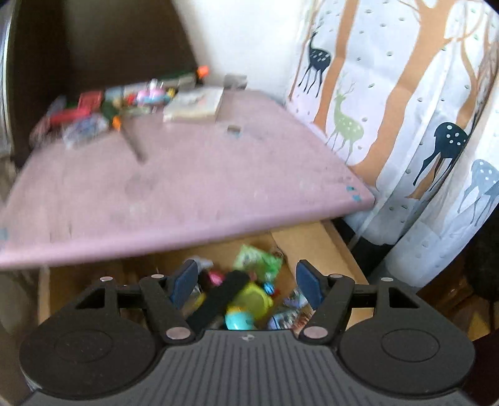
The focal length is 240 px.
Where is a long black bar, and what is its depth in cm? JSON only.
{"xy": [218, 299], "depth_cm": 30.1}
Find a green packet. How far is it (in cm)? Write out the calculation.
Location: (258, 262)
Edge pixels: (237, 254), (278, 273)
Size in the image = √((278 - 237)² + (273 - 254)²) = 45 px
Physical size ≈ 7.3 cm
Depth = focal length · physical size / size in the image = 240 · 7.3 / 45 = 38.9 cm
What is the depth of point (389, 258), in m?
0.354
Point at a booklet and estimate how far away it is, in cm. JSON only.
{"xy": [196, 104], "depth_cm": 35.7}
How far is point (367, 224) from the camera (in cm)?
34.1
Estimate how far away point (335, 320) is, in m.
0.066
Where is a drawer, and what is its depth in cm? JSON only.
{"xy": [315, 246], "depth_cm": 31.5}
